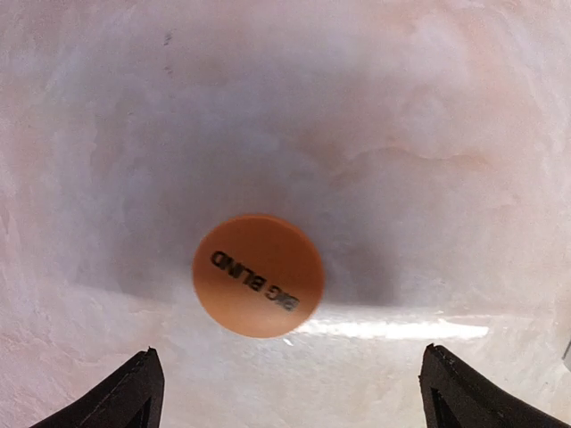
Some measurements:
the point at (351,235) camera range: 109 millimetres.
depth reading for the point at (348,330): 117 millimetres.
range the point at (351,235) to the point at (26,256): 156 millimetres.
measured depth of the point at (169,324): 122 millimetres.
